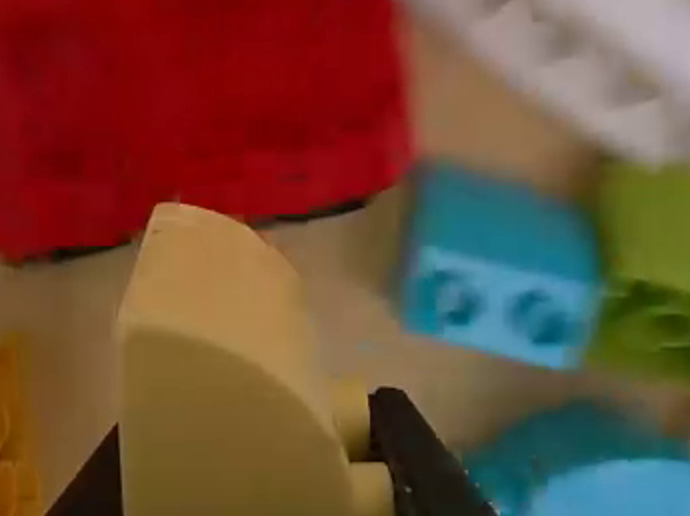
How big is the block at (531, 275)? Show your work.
Real size ≈ 3.5 cm
Endpoints: (409, 242), (598, 293)
Size in pixels = √((598 - 409)² + (293 - 242)²) = 196 px
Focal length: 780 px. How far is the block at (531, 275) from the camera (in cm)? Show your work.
Distance = focal length × real size / size in pixels = 780 × 3.5 / 196 = 13.9 cm
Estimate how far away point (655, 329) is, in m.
0.15
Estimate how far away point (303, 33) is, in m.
0.14
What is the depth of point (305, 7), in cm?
14.4
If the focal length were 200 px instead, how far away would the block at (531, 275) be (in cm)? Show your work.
Distance = focal length × real size / size in pixels = 200 × 3.5 / 196 = 3.6 cm
